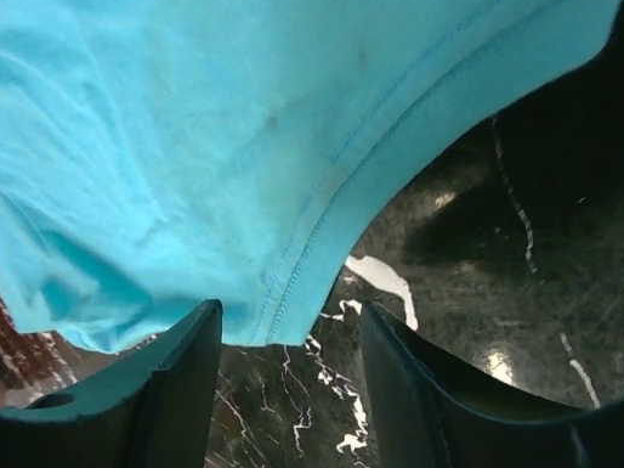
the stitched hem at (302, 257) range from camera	172 mm
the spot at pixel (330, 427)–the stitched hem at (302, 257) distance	105 mm
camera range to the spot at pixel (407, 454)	90 mm
